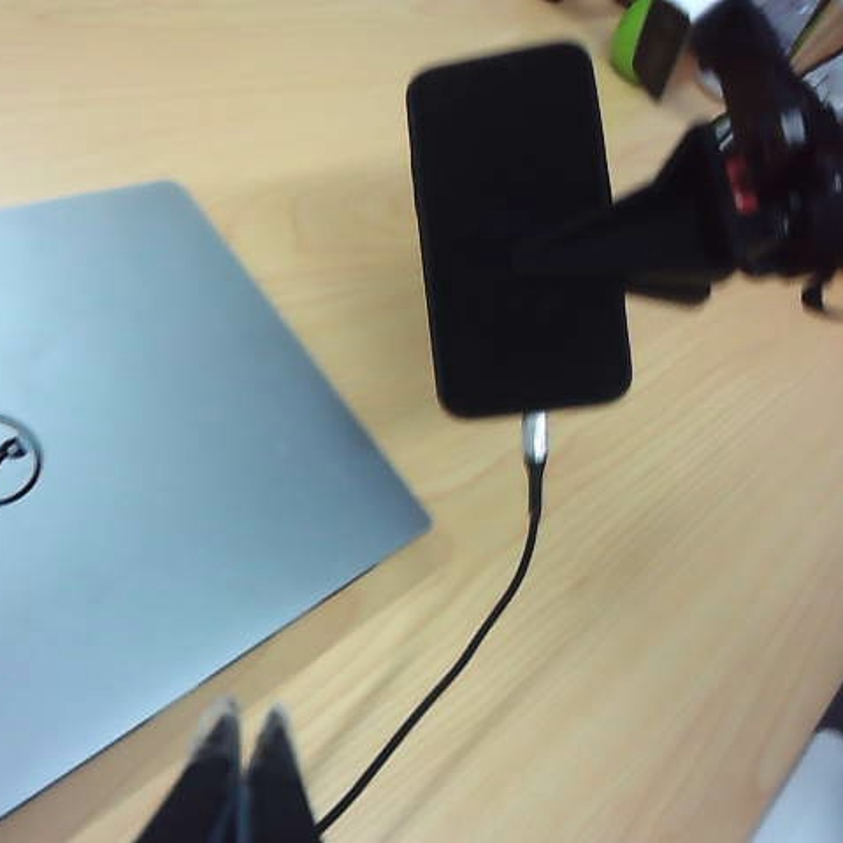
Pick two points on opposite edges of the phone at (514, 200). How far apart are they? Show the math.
True span ≈ 15.2 cm
Endpoints: (498, 57), (538, 410)
Span in the image = √((538 − 498)² + (410 − 57)²) = 355 px
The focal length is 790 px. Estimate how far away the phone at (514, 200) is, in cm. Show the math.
Distance from the camera = focal length × true span / span in the image = 790 × 15.2 / 355 = 33.8 cm
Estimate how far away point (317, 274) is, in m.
0.46
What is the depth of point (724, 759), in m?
0.39
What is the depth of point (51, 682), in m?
0.27
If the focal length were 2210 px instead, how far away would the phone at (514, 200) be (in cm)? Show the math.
Distance from the camera = focal length × true span / span in the image = 2210 × 15.2 / 355 = 94.6 cm
